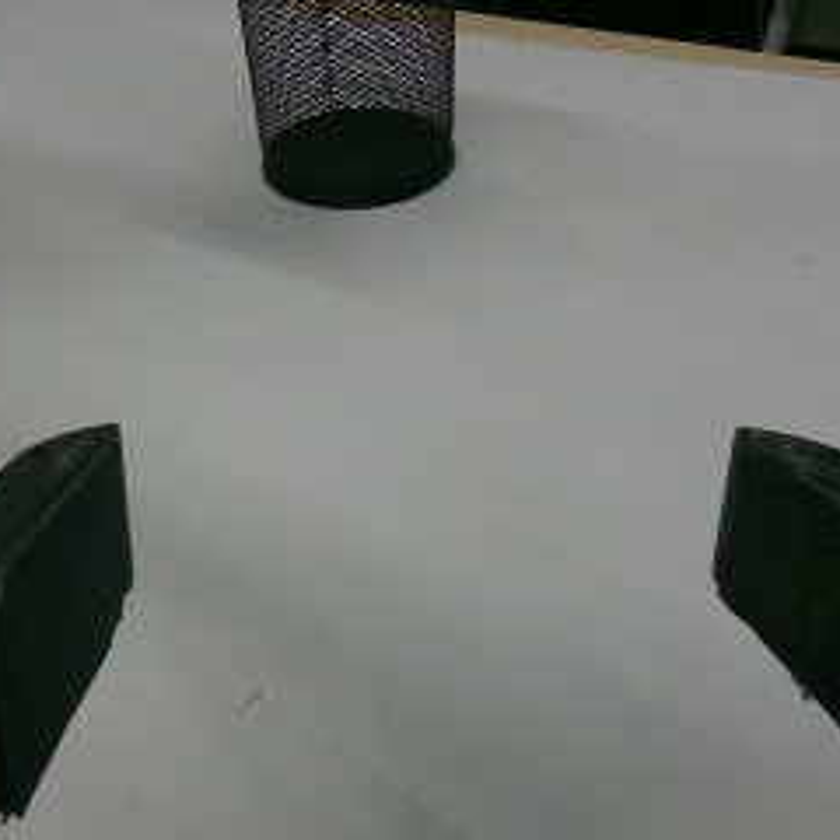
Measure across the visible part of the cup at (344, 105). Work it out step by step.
Physical size ≈ 7.5 cm
Opposite edges: (257, 105), (453, 105)
Apparent size = 453 - 257 = 196 px
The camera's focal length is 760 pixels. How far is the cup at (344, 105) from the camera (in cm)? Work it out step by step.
Distance = focal length · physical size / apparent size = 760 · 7.5 / 196 = 29.1 cm
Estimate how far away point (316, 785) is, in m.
0.145
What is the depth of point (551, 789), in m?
0.141
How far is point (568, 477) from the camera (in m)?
0.195
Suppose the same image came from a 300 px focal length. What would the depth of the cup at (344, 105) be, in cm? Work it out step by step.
Distance = focal length · physical size / apparent size = 300 · 7.5 / 196 = 11.5 cm
